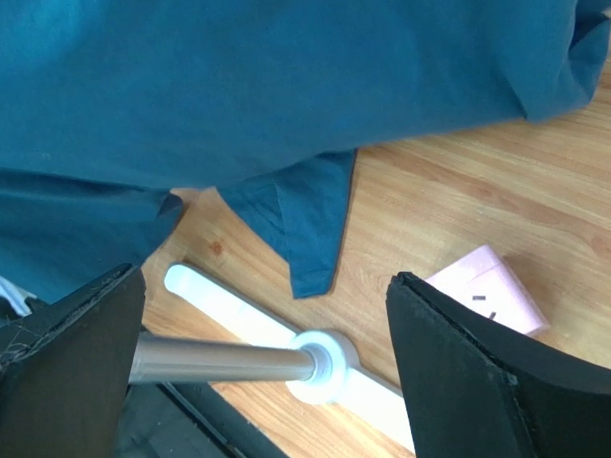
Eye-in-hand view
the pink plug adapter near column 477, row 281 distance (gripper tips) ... 0.219 m.
